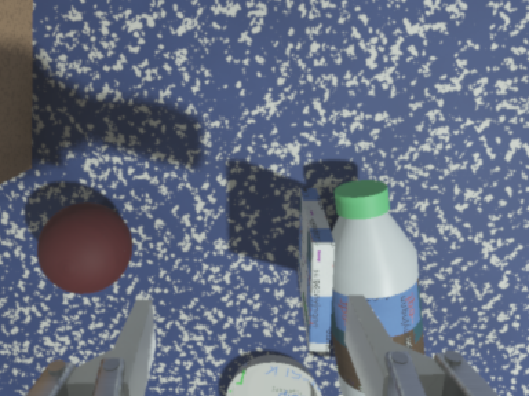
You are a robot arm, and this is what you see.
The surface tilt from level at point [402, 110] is 0 degrees.
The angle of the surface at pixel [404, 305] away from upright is 61 degrees.
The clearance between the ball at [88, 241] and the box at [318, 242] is 106mm.
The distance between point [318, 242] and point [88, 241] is 132mm.
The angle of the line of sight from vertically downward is 19 degrees.
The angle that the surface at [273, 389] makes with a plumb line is 90 degrees.
